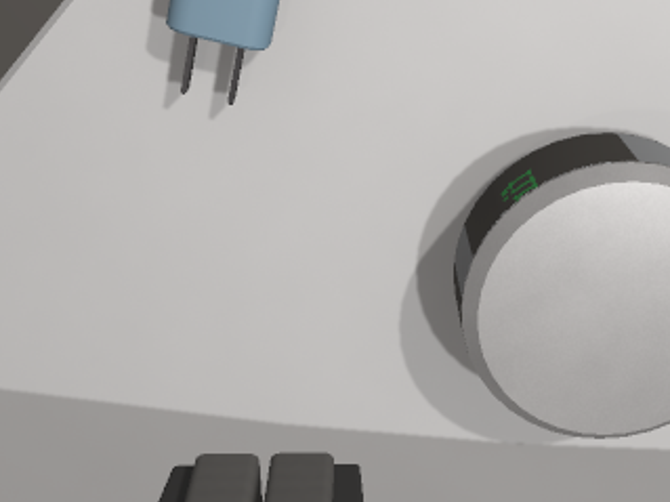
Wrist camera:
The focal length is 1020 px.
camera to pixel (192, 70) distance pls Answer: 28.0 cm.
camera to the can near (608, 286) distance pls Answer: 27.1 cm.
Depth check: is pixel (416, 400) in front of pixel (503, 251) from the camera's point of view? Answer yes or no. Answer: No.
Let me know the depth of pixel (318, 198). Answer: 30.1 cm.
